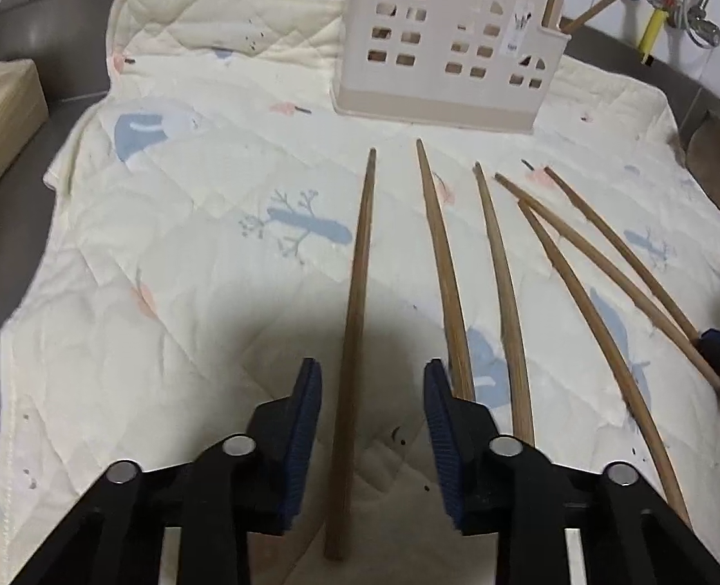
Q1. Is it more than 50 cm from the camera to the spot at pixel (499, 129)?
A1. no

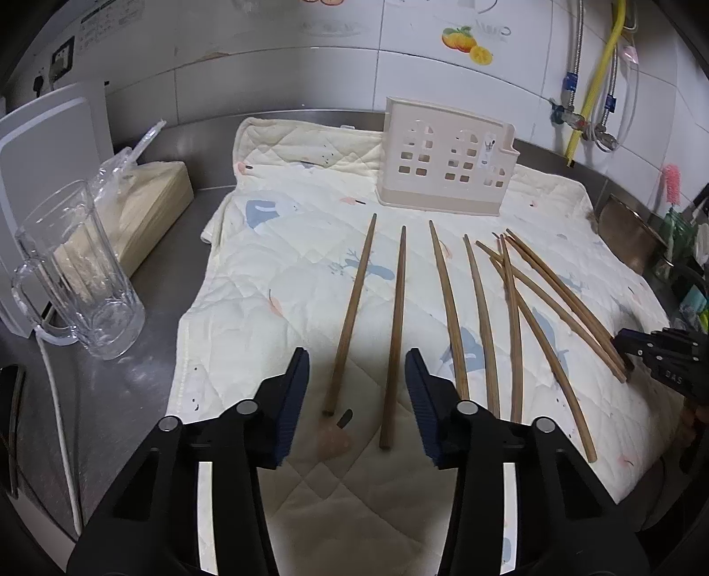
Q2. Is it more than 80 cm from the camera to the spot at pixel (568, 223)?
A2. no

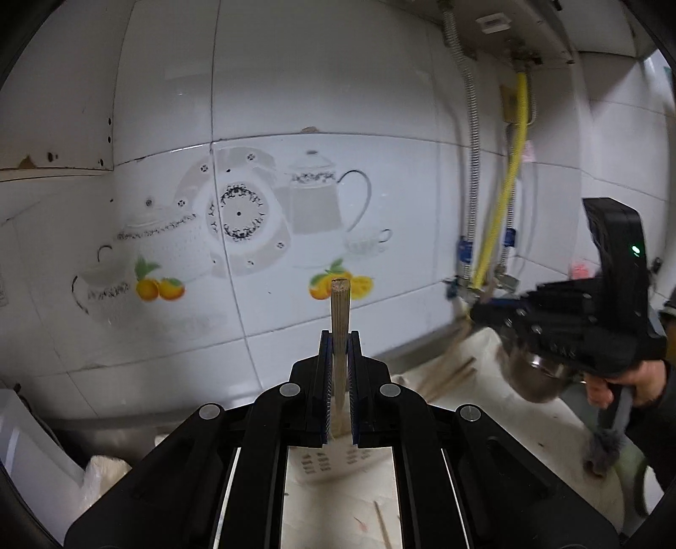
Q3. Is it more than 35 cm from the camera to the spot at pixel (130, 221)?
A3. no

